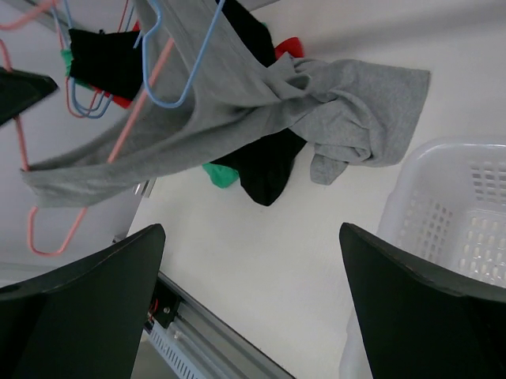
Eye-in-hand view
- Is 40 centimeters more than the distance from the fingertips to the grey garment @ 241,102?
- yes
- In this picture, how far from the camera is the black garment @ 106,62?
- The black garment @ 106,62 appears at a camera distance of 36.2 centimeters.
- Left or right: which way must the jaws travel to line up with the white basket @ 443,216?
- The white basket lies to the gripper's right.
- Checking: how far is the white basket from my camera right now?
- The distance from the camera to the white basket is 32.5 centimeters.
